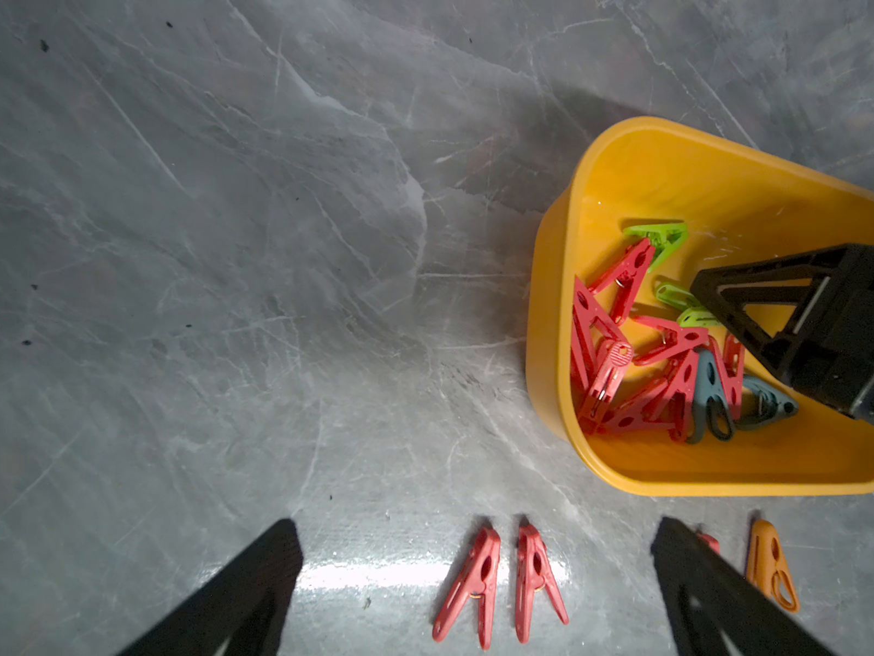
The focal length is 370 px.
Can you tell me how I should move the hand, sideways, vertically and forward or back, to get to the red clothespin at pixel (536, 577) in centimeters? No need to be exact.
right: 3, down: 12 and forward: 6
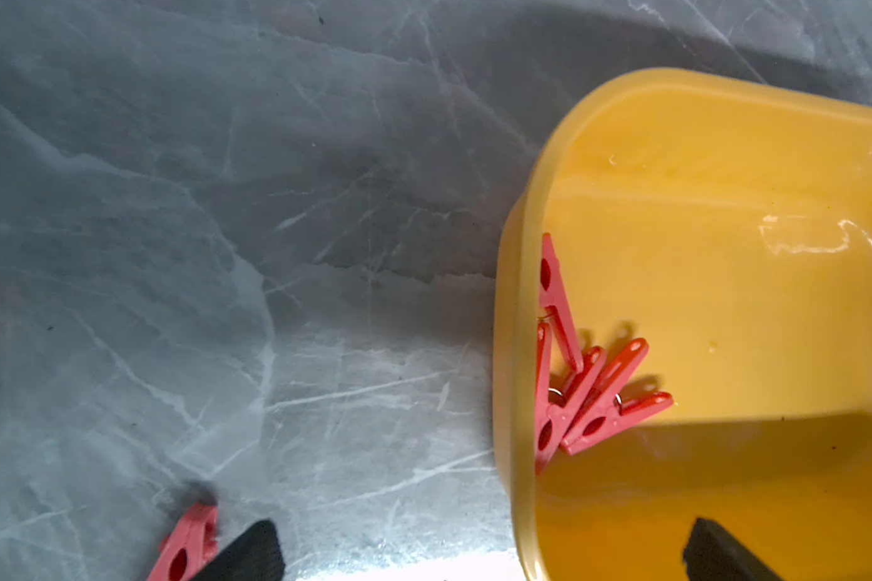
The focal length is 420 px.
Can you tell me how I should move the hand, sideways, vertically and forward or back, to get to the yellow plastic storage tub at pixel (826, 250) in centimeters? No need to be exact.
right: 17, up: 1 and forward: 14
